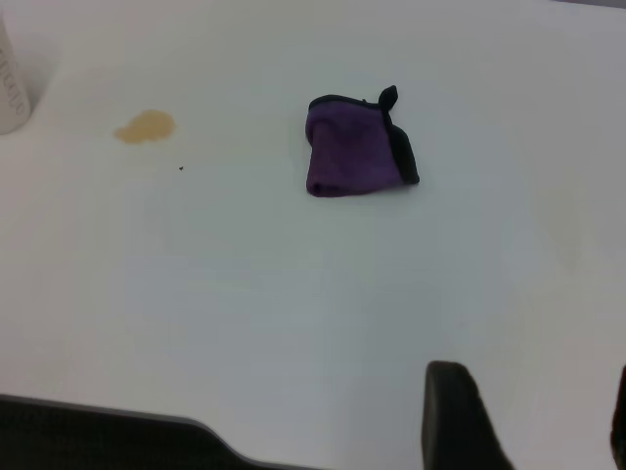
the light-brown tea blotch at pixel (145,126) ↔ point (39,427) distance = 314 mm
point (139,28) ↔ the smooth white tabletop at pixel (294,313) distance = 414 mm
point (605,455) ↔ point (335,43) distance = 506 mm
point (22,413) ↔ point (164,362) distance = 113 mm
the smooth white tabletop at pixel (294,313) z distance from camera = 519 mm
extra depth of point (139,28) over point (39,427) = 246 mm
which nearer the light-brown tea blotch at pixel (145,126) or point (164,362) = point (164,362)
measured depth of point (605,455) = 461 mm
